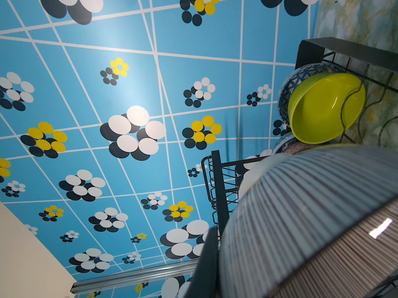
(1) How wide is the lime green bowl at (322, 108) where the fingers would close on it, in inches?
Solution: ~4.5 inches
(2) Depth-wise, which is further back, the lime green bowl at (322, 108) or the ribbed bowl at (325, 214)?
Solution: the lime green bowl
